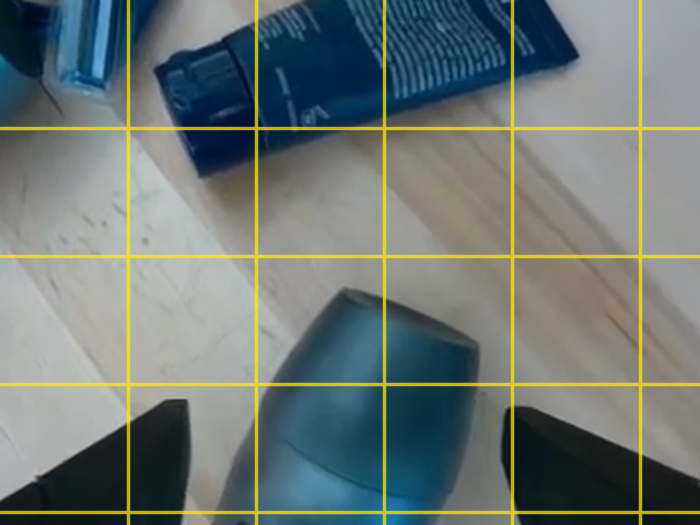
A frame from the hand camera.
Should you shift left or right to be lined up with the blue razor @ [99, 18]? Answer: Left.
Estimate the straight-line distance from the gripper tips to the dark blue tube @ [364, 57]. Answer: 9.2 centimetres.
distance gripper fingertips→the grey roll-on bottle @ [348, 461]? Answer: 1.4 centimetres.
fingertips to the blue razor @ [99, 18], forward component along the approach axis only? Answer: 8.0 centimetres.
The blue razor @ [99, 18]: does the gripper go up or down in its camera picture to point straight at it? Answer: Up.
